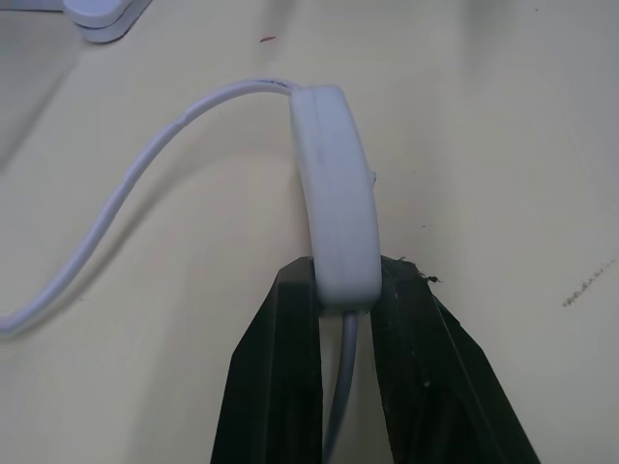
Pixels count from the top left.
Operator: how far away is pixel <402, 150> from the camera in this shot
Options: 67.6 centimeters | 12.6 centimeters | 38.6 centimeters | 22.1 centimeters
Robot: 12.6 centimeters
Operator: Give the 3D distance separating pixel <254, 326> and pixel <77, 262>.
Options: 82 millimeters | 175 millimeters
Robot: 82 millimeters
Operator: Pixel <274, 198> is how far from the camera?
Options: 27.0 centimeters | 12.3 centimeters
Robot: 12.3 centimeters
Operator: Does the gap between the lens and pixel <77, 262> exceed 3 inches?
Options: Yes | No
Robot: Yes
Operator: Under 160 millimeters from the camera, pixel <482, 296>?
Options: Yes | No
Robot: Yes
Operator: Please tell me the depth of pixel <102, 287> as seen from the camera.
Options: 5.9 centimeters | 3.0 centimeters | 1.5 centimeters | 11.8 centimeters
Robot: 11.8 centimeters
